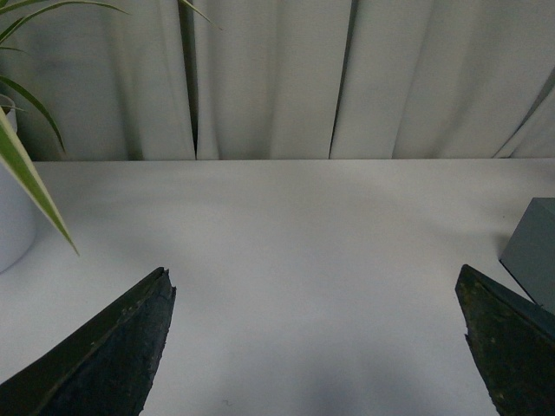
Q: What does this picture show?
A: A mostly bare white tabletop stands in front of pale grey curtains, with a potted plant at the left edge, a dark grey boxy object at the right edge, and two dark gripper fingers reaching in from the lower corners.
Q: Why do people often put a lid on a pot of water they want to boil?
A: The lid traps heat and steam, so the water boils sooner.
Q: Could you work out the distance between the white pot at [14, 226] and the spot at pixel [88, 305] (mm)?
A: 111 millimetres
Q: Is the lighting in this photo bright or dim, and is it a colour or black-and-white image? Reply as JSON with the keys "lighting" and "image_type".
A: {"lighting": "dim", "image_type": "colour"}
